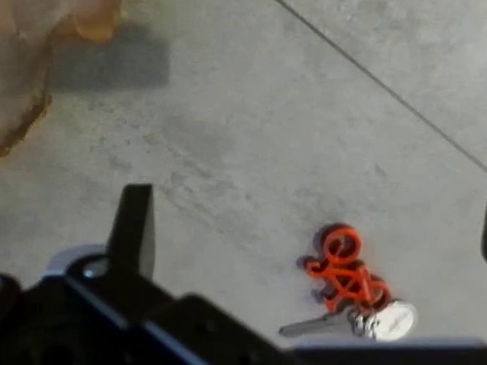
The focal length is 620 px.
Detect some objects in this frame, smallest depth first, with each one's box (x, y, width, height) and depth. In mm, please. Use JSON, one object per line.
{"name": "orange keychain", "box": [303, 224, 89, 90], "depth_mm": 331}
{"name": "silver key", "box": [278, 310, 86, 27], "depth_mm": 346}

